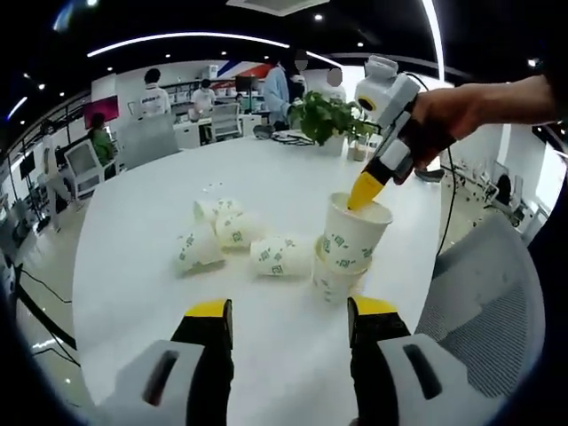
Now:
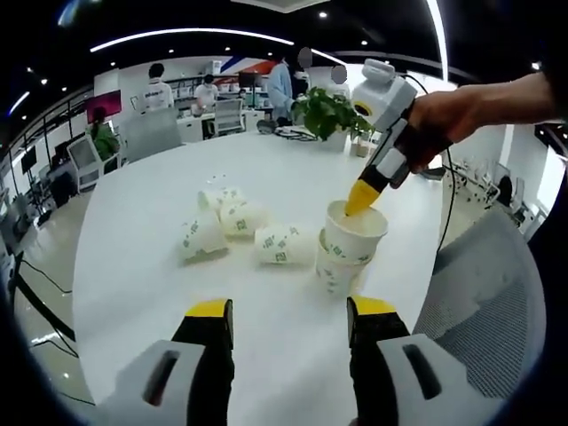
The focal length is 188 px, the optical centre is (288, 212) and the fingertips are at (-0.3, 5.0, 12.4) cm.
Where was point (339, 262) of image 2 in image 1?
[337, 271]
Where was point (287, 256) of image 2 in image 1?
[283, 269]
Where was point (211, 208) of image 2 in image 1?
[207, 219]
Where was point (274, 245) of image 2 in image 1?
[270, 258]
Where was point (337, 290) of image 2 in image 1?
[335, 299]
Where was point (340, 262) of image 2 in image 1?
[338, 271]
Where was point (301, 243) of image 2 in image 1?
[297, 255]
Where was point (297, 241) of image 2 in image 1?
[293, 253]
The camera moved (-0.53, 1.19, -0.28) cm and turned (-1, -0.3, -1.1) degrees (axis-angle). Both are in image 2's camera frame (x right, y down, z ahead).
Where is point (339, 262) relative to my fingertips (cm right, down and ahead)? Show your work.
In image 1: (337, 271)
Lens distortion: too large to triangulate
Depth ≈ 19.7 cm
Right of the camera ≈ 5.7 cm
Down from the camera ≈ 5.5 cm
From the fingertips = (right, down, depth) - fingertips = (5.7, 5.5, 19.7) - (-0.3, 5.0, 12.4) = (6.0, 0.5, 7.3) cm
Between the fingers? no
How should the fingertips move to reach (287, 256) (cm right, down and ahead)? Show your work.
In image 1: (283, 269)
Lens distortion: small
Corrected for the turn = (283, 269) rotated by (1, 0.3, 1.1) degrees = (283, 265)
Shift in y = 265 - 256 = 9 px, too small to triangulate
Depth ≈ 25.9 cm
Right of the camera = (x - centre x) × depth / focal length = (287 - 288) × 25.9 / 188 = -0.1 cm
Down from the camera = (y - centre y) × depth / focal length = (256 - 212) × 25.9 / 188 = 6.1 cm
From the fingertips = (right, down, depth) - fingertips = (-0.1, 6.1, 25.9) - (-0.3, 5.0, 12.4) = (0.2, 1.1, 13.5) cm
Between the fingers? no
